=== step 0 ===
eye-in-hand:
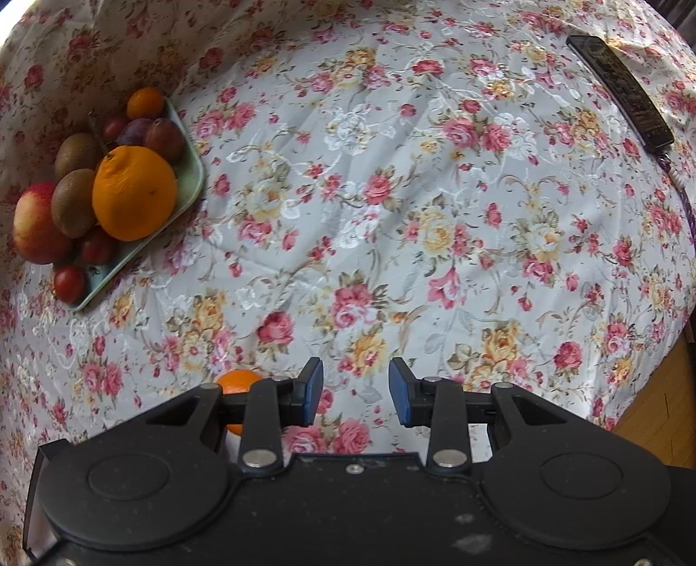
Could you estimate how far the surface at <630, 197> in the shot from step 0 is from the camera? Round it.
21 centimetres
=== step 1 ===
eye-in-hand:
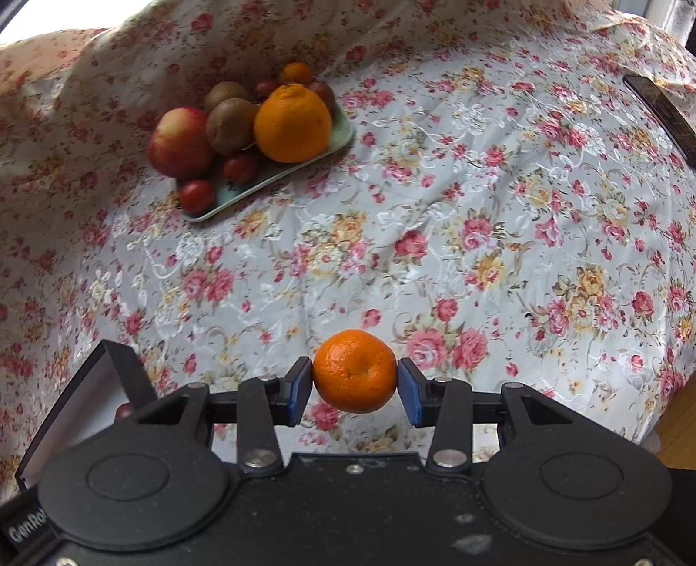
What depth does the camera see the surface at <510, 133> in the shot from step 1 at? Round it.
26 centimetres
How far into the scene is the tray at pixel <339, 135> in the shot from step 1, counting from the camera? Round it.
27 centimetres
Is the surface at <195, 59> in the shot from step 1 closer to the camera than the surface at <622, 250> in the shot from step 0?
No
